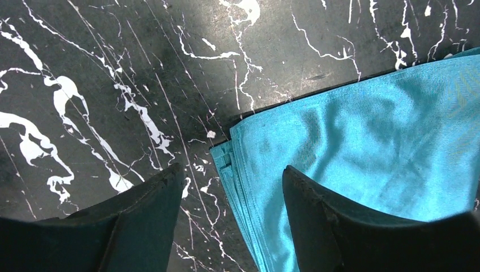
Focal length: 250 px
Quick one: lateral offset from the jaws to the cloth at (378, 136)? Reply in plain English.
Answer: 5.1 inches to the right to line up with the cloth.
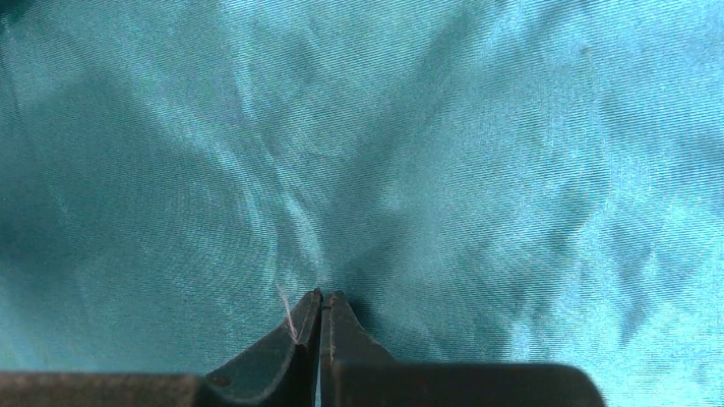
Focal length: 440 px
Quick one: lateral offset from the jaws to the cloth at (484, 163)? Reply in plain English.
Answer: 1.9 inches to the right to line up with the cloth.
